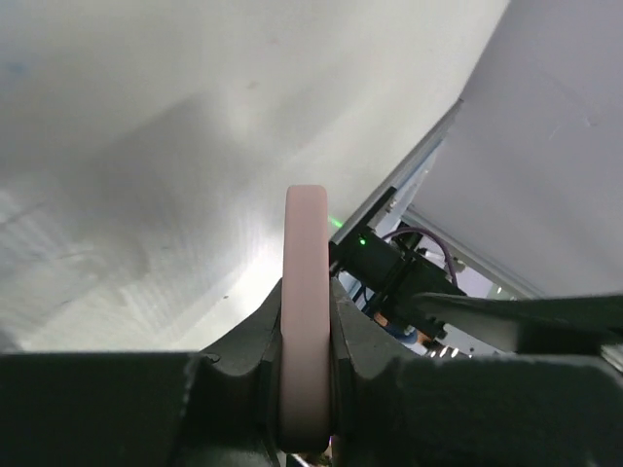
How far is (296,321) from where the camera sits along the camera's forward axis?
94 mm

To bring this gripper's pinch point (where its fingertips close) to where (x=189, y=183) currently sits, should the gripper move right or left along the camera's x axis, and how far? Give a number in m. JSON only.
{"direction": "left", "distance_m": 0.045}

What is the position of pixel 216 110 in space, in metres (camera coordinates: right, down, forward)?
(-0.033, -0.044, 0.130)

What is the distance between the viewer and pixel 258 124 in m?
0.16

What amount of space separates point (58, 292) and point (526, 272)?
0.86 meters

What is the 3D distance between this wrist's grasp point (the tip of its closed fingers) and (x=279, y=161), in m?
0.08

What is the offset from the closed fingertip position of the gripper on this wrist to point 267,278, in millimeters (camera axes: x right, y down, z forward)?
(-36, 14, 159)

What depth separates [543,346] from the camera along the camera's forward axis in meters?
0.20

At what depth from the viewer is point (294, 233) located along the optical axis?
0.11m

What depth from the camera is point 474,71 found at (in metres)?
0.56

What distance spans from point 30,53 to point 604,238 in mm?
771

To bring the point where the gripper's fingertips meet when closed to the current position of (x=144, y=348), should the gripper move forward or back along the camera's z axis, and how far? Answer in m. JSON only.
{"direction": "forward", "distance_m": 0.049}

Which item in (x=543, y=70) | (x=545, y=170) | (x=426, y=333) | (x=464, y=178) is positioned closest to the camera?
(x=426, y=333)

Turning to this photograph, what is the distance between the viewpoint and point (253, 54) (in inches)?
5.04

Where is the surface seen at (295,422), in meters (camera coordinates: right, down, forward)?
(-0.004, 0.041, 0.085)

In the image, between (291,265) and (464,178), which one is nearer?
(291,265)

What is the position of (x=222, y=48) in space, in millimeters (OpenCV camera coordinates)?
(-27, -57, 114)

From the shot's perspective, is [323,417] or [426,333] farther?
[426,333]

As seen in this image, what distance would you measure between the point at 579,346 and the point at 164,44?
0.22 metres

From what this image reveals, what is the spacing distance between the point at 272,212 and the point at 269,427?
0.570ft

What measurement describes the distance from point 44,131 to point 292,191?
0.202ft

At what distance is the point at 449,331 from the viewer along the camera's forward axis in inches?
17.42

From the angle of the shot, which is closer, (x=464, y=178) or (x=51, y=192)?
(x=51, y=192)

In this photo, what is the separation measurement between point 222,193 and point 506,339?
17.1cm

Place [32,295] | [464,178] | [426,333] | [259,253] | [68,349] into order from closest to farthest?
1. [32,295]
2. [68,349]
3. [259,253]
4. [426,333]
5. [464,178]

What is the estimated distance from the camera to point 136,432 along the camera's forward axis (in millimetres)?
30

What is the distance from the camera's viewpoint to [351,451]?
0.07 metres
